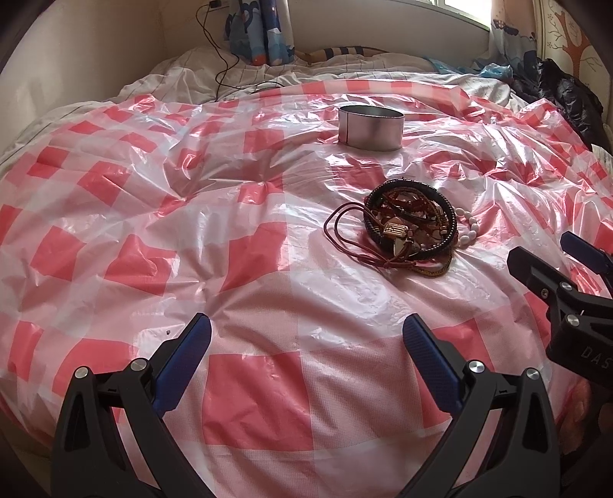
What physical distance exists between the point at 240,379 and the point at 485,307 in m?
0.162

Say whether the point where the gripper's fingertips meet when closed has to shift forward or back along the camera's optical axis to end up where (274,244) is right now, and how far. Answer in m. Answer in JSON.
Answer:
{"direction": "forward", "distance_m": 0.042}

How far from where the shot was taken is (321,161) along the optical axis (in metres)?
0.263

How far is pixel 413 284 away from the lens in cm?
14.8

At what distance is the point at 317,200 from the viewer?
236mm

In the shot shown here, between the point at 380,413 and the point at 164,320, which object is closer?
the point at 380,413

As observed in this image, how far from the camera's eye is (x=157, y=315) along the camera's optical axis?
147mm

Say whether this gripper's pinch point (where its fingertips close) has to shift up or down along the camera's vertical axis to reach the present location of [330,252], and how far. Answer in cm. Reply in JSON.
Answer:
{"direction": "up", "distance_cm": 3.3}

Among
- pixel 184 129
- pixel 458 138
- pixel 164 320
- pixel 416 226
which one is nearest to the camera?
pixel 164 320

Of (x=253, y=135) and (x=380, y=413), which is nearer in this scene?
(x=380, y=413)

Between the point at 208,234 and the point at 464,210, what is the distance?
0.850 ft

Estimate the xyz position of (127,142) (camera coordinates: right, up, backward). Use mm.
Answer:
(-253, 153, -241)

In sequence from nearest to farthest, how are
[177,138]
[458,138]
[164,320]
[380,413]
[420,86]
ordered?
[380,413] < [164,320] < [458,138] < [177,138] < [420,86]

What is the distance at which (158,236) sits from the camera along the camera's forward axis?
20.2 cm

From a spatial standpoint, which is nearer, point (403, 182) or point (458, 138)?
point (403, 182)

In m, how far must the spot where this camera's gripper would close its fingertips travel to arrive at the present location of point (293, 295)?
0.014

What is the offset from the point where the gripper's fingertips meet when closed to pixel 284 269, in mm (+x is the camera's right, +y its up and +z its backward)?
(-13, 22, -24)

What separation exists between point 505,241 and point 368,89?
51.5 centimetres

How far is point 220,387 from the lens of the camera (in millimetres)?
107

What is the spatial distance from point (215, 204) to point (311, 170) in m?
0.113

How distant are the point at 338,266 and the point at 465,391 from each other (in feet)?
0.372

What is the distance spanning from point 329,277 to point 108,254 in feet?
0.635

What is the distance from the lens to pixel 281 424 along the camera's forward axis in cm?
9.2

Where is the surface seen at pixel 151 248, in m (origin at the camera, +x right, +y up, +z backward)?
(-0.143, 0.001, -0.188)

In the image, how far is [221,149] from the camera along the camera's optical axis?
11.66 inches

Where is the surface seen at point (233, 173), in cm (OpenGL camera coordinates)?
(-9.1, 9.6, -27.9)

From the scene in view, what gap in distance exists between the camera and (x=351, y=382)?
10.3 centimetres
